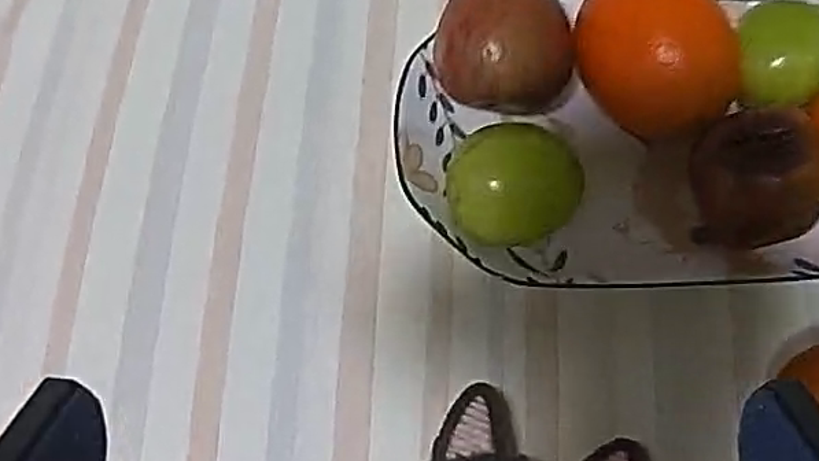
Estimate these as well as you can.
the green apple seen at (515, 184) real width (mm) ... 58
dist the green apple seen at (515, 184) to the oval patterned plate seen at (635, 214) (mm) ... 76
